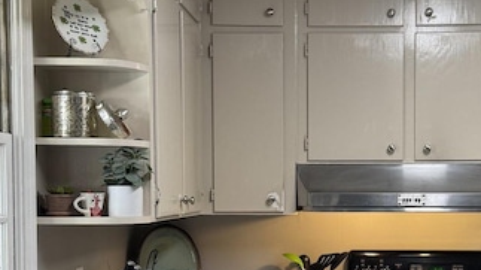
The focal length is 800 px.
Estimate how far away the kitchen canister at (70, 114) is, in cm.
229.1
